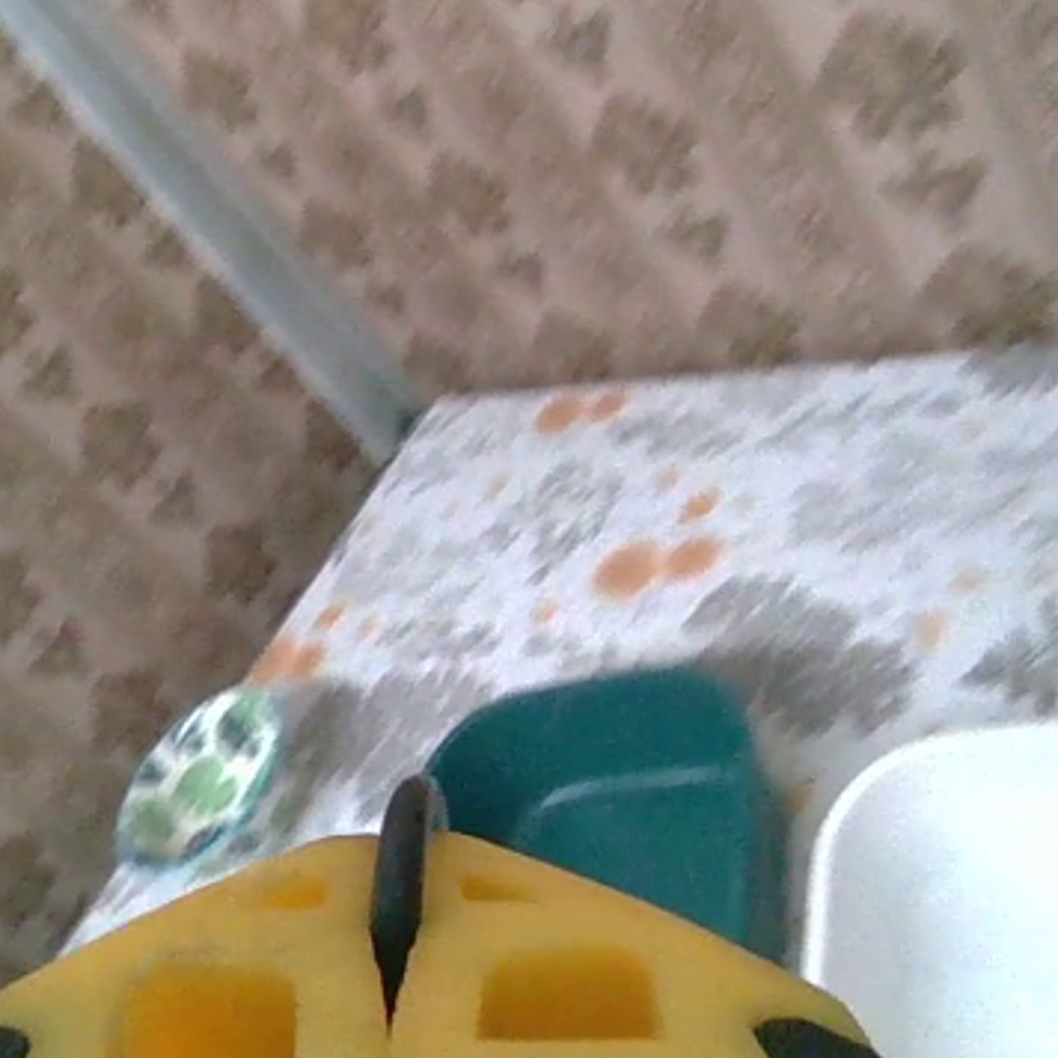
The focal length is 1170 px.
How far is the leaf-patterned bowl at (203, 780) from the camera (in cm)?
66.5
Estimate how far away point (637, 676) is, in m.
0.502
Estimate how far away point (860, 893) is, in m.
0.377
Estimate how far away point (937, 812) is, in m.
0.403
